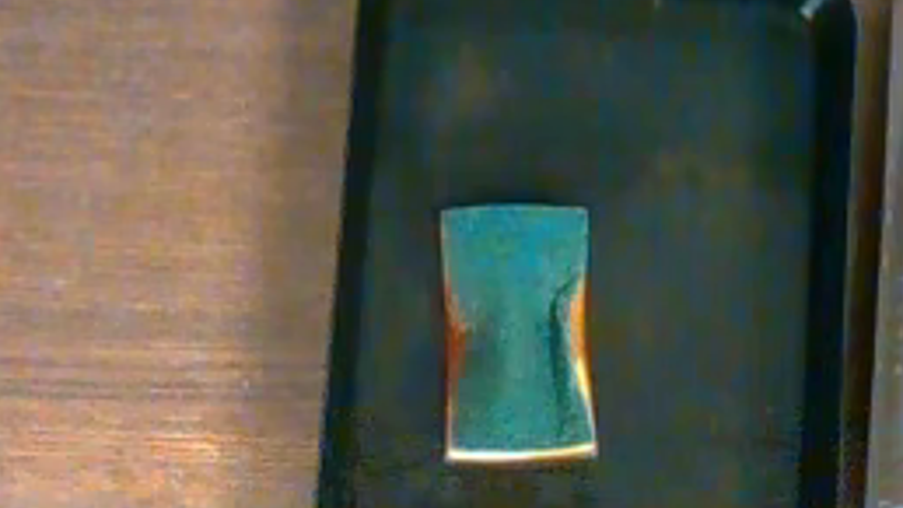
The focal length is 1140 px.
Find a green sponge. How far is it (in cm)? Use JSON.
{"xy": [516, 246], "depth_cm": 42.4}
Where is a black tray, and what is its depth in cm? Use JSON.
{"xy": [617, 78], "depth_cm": 46.2}
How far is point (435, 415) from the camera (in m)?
0.44
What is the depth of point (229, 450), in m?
0.43
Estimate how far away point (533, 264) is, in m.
0.42
